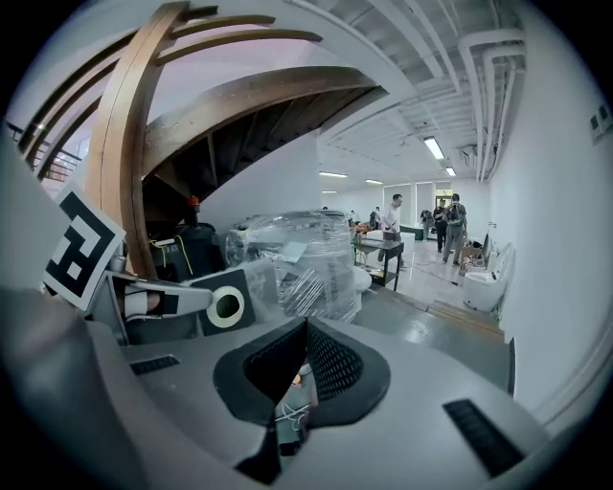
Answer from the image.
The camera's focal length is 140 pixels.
I want the one farther from the camera, the spot at [373, 302] or the spot at [368, 269]. -> spot at [368, 269]
I want the one farther from the camera, the spot at [281, 327] or the spot at [198, 219]. -> spot at [198, 219]
I want the one farther from the camera, the spot at [332, 168] or the spot at [294, 148]. -> spot at [332, 168]
How distant is the spot at [294, 148] from the spot at [332, 168] in metres? -> 2.52
How far does the spot at [307, 116] lie from the point of view of this shot in metres? -> 1.14
Distance of the spot at [373, 302] relative to the spot at [307, 116] in metres? -> 2.11
